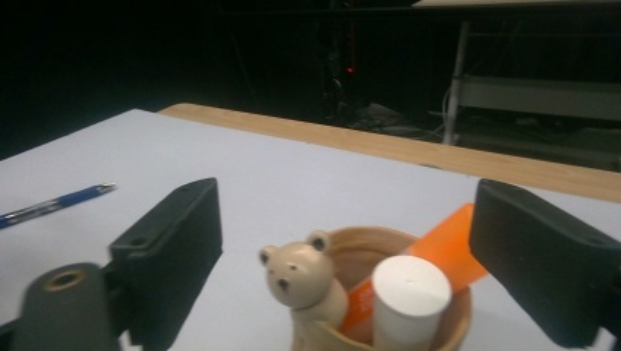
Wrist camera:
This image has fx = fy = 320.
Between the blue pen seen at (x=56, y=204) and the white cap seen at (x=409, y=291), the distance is 39.1 centimetres.
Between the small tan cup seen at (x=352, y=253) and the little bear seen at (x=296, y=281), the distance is 6.4 centimetres.
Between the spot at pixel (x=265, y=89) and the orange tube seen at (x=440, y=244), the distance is 148.6 centimetres.
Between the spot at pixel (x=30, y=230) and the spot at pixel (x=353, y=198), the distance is 32.8 centimetres.
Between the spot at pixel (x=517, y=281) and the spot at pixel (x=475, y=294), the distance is 16.2 centimetres.
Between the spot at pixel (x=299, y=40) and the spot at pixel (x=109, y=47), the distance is 77.7 centimetres.
